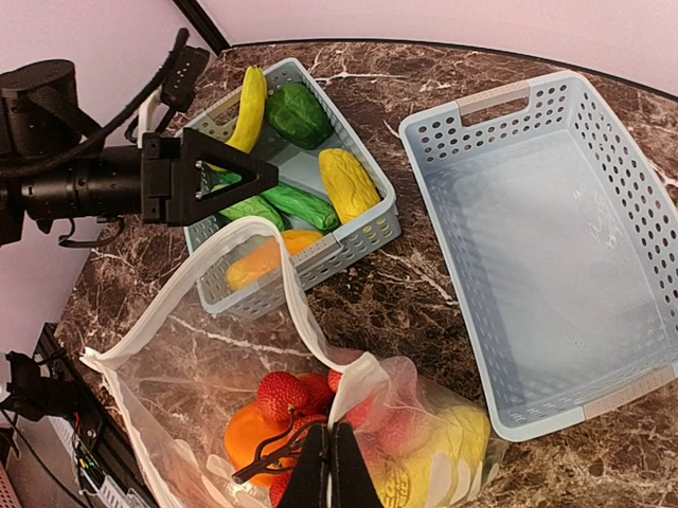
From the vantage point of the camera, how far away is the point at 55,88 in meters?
0.169

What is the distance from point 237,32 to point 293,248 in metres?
0.589

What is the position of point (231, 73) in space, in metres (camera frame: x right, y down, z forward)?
(-0.191, -0.356, 0.635)

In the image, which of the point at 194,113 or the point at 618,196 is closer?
the point at 618,196

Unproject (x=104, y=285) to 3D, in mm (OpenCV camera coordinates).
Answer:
(-382, 52, 536)

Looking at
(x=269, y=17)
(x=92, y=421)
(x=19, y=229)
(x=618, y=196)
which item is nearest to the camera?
(x=19, y=229)

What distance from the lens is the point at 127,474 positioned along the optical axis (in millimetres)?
381

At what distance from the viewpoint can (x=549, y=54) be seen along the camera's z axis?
0.399 metres

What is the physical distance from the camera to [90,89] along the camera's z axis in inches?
20.75

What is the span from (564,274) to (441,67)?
330 millimetres

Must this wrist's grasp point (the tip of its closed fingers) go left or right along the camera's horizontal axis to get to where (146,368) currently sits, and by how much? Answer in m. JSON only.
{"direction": "left", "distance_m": 0.102}

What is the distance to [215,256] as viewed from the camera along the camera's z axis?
0.603ft

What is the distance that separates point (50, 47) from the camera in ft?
1.406

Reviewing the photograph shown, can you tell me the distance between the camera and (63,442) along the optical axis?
0.445 m

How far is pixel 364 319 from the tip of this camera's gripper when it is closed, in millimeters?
266

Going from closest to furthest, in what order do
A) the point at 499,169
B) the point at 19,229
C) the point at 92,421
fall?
the point at 19,229 → the point at 499,169 → the point at 92,421

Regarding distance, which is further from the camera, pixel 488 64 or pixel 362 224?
pixel 488 64

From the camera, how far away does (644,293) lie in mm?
255

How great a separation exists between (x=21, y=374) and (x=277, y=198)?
435 millimetres

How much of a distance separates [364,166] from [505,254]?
0.171 meters

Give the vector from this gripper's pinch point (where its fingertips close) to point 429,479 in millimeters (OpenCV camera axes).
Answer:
(58, 78, 83)

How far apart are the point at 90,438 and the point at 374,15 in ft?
2.617

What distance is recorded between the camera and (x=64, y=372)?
48.7 cm

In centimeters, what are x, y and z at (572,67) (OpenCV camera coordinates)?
(33.7, -26.0, 37.8)

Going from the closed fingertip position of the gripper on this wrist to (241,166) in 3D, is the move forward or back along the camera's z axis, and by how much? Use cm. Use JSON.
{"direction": "forward", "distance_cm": 15.5}

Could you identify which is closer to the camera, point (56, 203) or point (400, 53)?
point (56, 203)

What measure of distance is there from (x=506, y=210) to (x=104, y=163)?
0.367m
